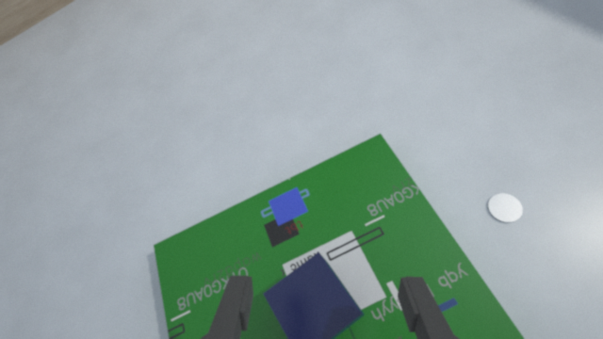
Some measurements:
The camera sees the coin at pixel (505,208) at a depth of nine inches.
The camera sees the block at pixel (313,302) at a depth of seven inches.
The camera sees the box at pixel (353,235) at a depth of nine inches.
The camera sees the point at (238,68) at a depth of fifteen inches.
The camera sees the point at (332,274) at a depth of seven inches.
